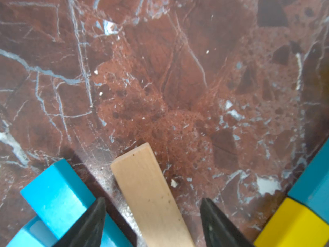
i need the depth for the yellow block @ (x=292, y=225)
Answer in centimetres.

11.1

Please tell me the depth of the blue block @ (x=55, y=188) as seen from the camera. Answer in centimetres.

8.7

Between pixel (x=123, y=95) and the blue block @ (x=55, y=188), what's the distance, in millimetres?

76

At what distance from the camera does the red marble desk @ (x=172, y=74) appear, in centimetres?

11.0

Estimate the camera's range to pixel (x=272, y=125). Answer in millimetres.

122

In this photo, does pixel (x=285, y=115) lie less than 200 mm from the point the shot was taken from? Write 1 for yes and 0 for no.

1

